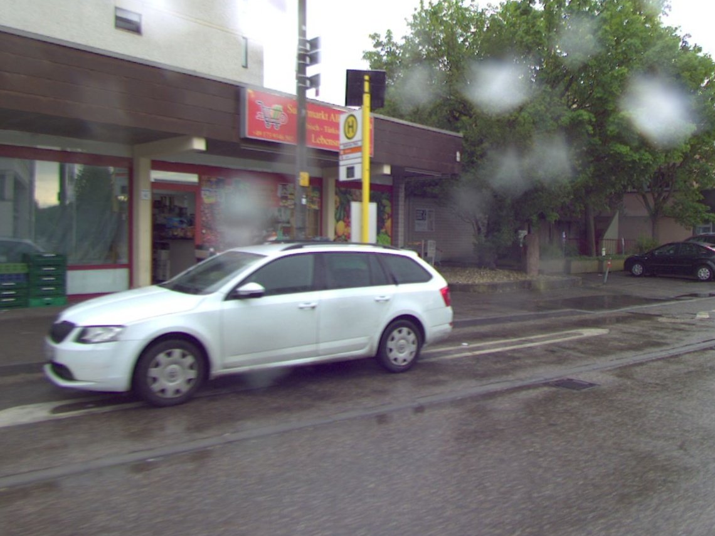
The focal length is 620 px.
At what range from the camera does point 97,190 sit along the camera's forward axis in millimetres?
12354

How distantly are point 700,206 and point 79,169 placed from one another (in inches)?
1118

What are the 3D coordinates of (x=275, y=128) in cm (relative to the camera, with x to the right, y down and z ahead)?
(-157, -261, 1216)

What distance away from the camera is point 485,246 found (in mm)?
18299

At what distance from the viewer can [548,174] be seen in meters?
16.8

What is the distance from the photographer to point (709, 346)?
955 centimetres

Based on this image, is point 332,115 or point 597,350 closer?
point 597,350

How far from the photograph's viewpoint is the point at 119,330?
5728 mm

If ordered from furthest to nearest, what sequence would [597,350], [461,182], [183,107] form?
[461,182] → [183,107] → [597,350]

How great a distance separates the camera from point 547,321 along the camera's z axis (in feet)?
39.3

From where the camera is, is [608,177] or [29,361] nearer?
[29,361]

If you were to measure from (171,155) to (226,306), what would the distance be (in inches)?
319

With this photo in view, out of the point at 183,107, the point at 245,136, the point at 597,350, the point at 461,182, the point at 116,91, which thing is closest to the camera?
the point at 597,350

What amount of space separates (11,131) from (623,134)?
17813 millimetres

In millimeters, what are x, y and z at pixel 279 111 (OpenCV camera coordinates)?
(-1499, -2943, 12177)

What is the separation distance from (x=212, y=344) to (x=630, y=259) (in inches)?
905

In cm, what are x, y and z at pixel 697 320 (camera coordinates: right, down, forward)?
(699, 104, 1237)

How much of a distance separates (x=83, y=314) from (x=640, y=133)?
18.6 meters

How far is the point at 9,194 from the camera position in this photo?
37.1ft

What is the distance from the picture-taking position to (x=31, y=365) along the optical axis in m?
6.96

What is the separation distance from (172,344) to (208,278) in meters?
0.72

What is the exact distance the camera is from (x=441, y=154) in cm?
1634

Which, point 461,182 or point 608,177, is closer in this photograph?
point 461,182
